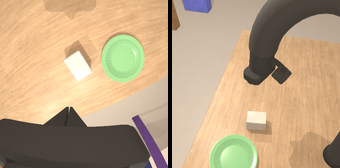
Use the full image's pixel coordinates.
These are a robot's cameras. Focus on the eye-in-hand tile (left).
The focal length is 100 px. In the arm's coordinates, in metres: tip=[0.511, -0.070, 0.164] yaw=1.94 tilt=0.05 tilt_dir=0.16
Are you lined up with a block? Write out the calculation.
Block: pixel (78, 65)
Going straight down, the gripper lands at: (75, 69)
Offset right in the image ≈ 0.007 m
Offset up in the image ≈ 0.013 m
Image right, in the arm's axes = (cos(yaw), sin(yaw)) = (cos(1.94), sin(1.94)) = (-0.361, 0.933)
Image up, in the arm's axes = (-sin(yaw), cos(yaw)) = (-0.933, -0.361)
Move = offset right × image right + offset up × image up = 0.007 × (-0.361, 0.933) + 0.013 × (-0.933, -0.361) = (-0.015, 0.002) m
New position = tip + move = (0.511, -0.070) + (-0.015, 0.002) = (0.496, -0.068) m
Length of the move = √((-0.015)² + 0.002²) = 0.015 m
Lined up (within 0.02 m)? 0.015 < 0.02, so yes
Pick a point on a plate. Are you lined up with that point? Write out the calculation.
Plate: pixel (123, 58)
Going straight down, the gripper lands at: (75, 69)
Offset right in the image ≈ 0.168 m
Offset up in the image ≈ 0.036 m
Image right, in the arm's axes = (cos(yaw), sin(yaw)) = (cos(1.94), sin(1.94)) = (-0.361, 0.933)
Image up, in the arm's axes = (-sin(yaw), cos(yaw)) = (-0.933, -0.361)
Move = offset right × image right + offset up × image up = 0.168 × (-0.361, 0.933) + 0.036 × (-0.933, -0.361) = (-0.094, 0.144) m
New position = tip + move = (0.511, -0.070) + (-0.094, 0.144) = (0.417, 0.074) m
Length of the move = √((-0.094)² + 0.144²) = 0.172 m
Lined up (within 0.02 m)? 0.172 ≥ 0.02, so no
